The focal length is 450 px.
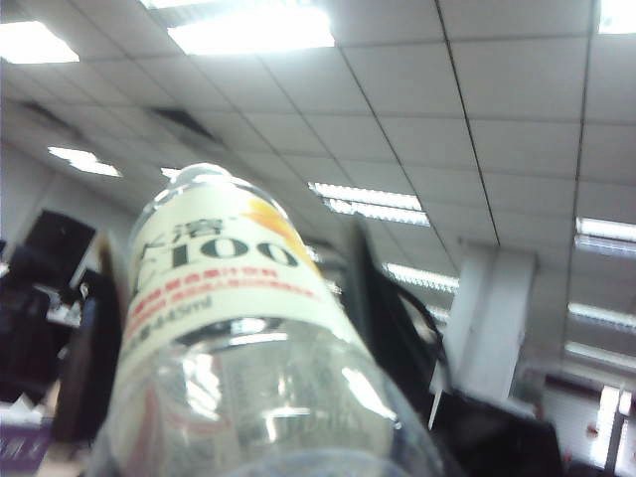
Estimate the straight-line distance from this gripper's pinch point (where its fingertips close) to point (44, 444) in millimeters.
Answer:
890

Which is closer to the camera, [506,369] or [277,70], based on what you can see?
[277,70]

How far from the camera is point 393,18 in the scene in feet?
6.93

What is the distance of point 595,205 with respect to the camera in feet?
9.66

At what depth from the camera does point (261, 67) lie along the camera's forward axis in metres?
2.79

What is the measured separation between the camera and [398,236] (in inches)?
178.56

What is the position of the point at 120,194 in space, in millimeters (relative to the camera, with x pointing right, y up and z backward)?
(-2969, 655, -6537)

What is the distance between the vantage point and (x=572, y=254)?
3.67 meters

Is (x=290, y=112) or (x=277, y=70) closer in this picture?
(x=277, y=70)

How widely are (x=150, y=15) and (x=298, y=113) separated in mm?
1060

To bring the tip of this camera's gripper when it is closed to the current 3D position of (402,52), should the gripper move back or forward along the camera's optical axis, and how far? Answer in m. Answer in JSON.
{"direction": "forward", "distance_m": 2.185}

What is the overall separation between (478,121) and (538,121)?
0.31 metres

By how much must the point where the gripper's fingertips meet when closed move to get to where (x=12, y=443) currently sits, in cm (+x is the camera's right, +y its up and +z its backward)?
(-50.2, -29.4, -63.5)

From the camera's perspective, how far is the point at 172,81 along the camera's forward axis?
10.877 feet

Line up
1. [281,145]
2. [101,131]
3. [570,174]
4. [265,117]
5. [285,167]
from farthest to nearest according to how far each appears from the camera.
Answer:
[101,131]
[285,167]
[281,145]
[265,117]
[570,174]

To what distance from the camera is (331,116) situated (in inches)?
119.49

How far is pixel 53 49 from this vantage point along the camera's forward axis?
134.89 inches

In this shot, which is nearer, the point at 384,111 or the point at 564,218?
the point at 384,111

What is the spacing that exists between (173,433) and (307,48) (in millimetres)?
2658

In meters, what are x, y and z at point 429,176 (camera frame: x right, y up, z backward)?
(0.759, 0.466, -3.318)

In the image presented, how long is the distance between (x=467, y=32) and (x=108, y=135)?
3.94m

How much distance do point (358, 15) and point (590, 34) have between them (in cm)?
100.6

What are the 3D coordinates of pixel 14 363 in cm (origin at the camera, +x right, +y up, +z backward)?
(-139.9, -55.4, -202.6)

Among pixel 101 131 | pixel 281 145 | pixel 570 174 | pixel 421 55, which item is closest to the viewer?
pixel 421 55

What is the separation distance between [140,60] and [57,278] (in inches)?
63.50

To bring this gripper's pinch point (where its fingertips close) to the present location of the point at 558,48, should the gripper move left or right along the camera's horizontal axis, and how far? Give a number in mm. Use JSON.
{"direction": "right", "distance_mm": 1013}

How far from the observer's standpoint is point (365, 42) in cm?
230.6
